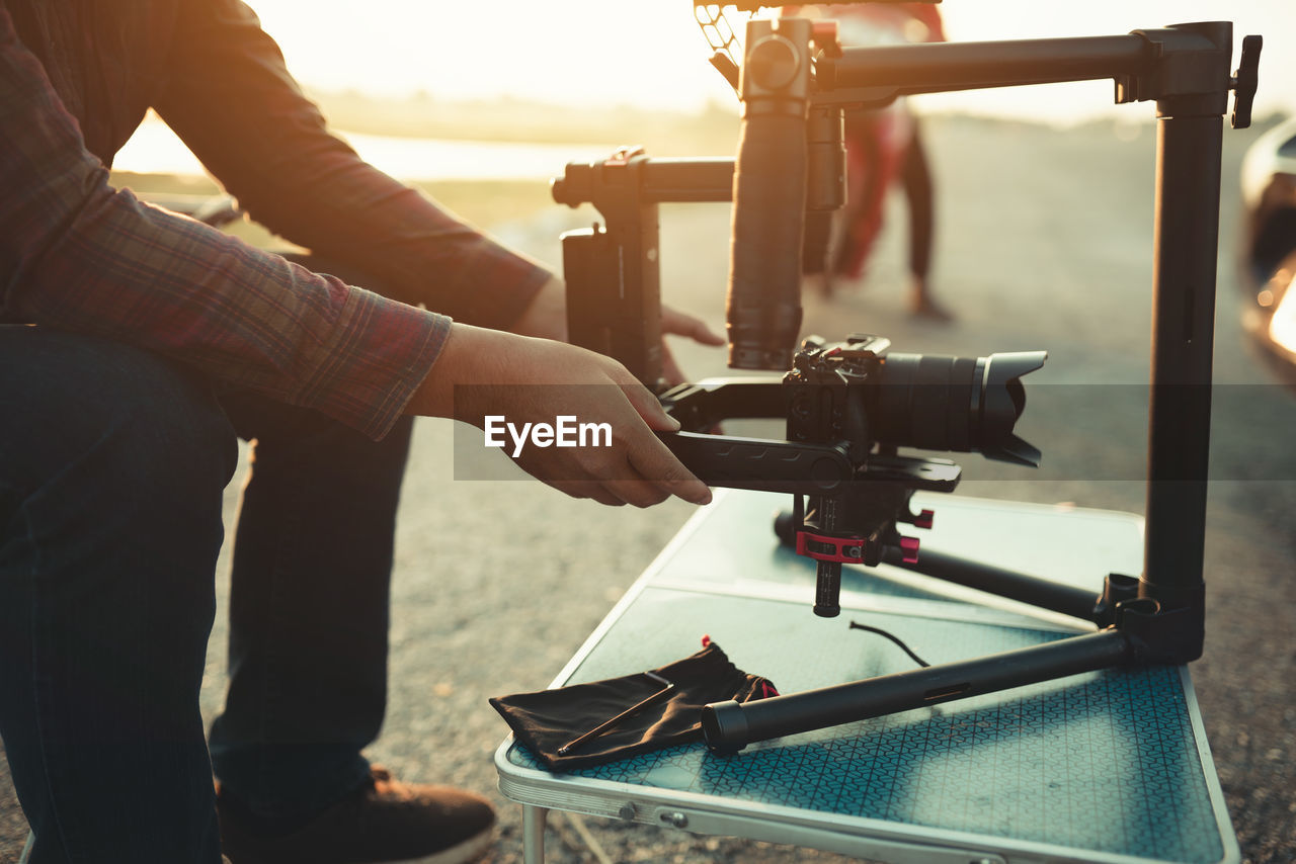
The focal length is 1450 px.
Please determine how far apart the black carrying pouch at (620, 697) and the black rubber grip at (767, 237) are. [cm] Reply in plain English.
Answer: The actual distance between the black carrying pouch at (620, 697) and the black rubber grip at (767, 237) is close to 30.3 cm.
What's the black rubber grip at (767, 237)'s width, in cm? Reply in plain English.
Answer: Edge to edge, the black rubber grip at (767, 237) spans 3.8 cm.
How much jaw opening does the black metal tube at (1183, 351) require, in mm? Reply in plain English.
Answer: A gripper closing on the black metal tube at (1183, 351) needs an opening of about 34 mm.
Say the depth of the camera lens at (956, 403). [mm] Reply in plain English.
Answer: The camera sees the camera lens at (956, 403) at a depth of 873 mm.
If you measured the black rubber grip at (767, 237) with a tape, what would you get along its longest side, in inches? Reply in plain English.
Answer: The longest visible dimension of the black rubber grip at (767, 237) is 6.1 in.
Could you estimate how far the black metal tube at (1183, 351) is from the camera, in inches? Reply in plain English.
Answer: The black metal tube at (1183, 351) lies at roughly 35.1 in from the camera.
